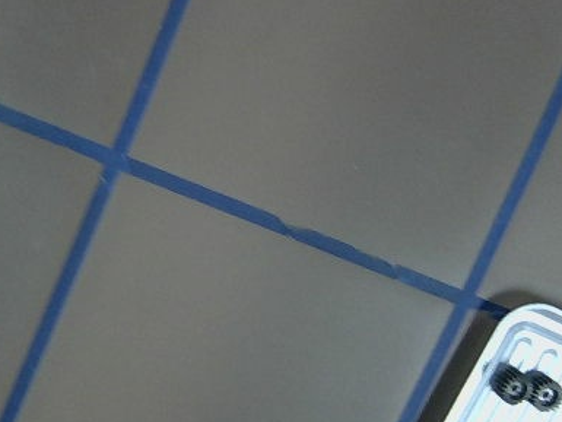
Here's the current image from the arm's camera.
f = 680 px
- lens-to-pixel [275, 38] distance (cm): 40.1
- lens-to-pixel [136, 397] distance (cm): 42.2
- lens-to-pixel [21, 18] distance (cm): 37.7
